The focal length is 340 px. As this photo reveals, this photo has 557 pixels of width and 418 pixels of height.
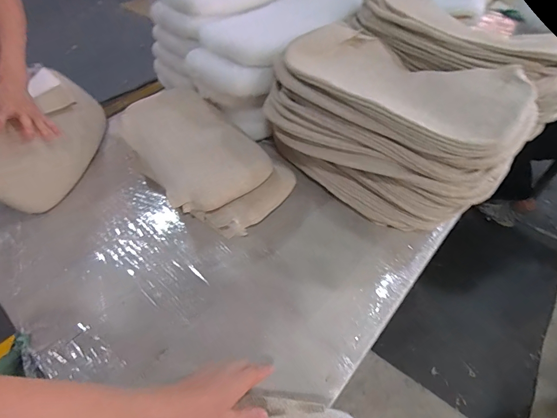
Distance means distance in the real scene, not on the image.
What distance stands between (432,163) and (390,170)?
0.076 m

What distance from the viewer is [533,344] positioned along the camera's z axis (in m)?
1.263

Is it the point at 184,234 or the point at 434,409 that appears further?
the point at 434,409

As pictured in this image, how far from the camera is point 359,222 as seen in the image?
0.776 meters

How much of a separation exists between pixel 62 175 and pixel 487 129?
95.3 centimetres

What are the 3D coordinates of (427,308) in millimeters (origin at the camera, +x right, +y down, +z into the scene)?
(575, 383, 1317)

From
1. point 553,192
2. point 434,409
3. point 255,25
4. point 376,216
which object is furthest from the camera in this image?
point 553,192

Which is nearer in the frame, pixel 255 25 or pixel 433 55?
pixel 433 55

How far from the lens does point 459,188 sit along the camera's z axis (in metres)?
0.592

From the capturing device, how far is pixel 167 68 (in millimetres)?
990

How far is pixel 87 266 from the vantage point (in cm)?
73.0

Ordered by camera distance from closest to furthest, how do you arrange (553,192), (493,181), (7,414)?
(7,414)
(493,181)
(553,192)

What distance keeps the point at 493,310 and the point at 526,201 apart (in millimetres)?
541

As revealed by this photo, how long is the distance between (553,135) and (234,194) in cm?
124.6

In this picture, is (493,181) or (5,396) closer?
(5,396)

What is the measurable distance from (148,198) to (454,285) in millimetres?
1229

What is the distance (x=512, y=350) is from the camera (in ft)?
4.093

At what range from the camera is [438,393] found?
121.3 centimetres

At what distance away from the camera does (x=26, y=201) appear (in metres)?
0.799

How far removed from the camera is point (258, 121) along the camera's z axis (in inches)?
37.53

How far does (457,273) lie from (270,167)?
3.605 ft

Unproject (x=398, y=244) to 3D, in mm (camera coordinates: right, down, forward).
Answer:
(261, 76, 738)

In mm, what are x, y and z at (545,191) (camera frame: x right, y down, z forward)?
(1359, -87, 1732)
